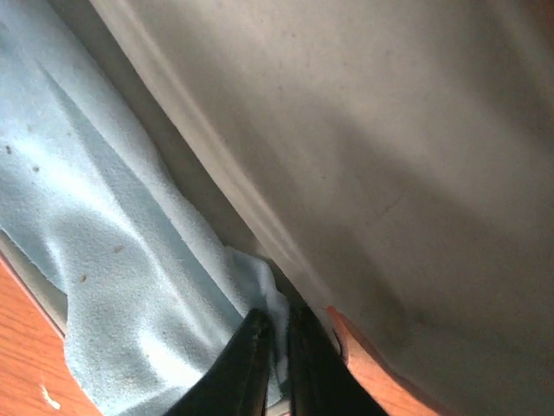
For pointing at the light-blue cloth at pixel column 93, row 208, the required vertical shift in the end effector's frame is up.
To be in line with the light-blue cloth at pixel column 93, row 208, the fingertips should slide 5.6 cm to the left.
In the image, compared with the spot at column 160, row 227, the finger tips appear lower.
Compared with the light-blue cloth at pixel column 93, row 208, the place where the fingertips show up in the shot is lower.
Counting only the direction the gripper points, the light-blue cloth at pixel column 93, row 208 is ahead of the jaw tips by 1.8 cm.
